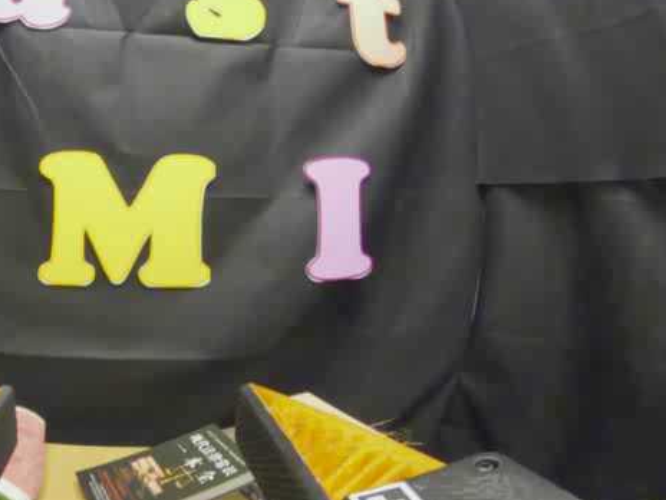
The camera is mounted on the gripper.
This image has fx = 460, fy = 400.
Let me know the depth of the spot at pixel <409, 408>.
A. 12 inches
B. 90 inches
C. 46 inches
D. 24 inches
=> C. 46 inches
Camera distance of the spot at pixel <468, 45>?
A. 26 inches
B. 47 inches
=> B. 47 inches
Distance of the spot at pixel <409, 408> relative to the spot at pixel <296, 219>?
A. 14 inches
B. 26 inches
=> B. 26 inches
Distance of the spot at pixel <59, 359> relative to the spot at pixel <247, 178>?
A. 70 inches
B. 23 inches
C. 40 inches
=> B. 23 inches
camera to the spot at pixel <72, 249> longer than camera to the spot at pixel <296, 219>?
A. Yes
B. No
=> B. No
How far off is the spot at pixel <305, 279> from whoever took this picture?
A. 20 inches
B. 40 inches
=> B. 40 inches
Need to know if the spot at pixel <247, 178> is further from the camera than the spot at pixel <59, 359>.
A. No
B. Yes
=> B. Yes
